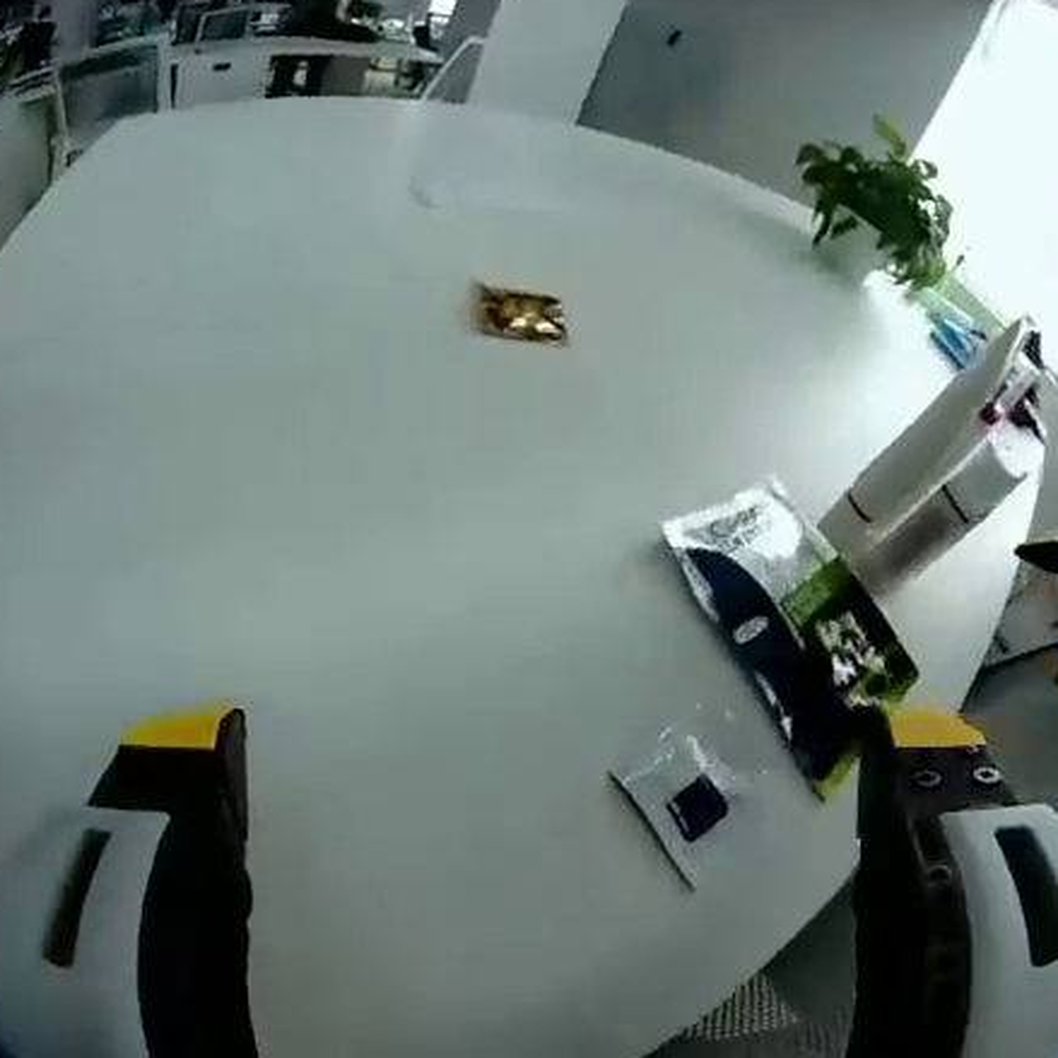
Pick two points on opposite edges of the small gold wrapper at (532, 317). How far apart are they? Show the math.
Real span ≈ 6.2 cm
Edges: (476, 308), (564, 323)
Apparent span = √((564 − 476)² + (323 − 308)²) = 89 px
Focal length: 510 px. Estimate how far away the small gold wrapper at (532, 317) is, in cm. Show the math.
Distance from the camera = focal length × real span / apparent span = 510 × 6.2 / 89 = 35.5 cm
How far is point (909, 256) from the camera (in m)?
0.75
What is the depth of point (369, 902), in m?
0.11
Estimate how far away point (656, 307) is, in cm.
41.3
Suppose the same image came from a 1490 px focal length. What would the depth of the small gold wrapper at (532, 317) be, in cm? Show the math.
Distance from the camera = focal length × real span / apparent span = 1490 × 6.2 / 89 = 103.8 cm
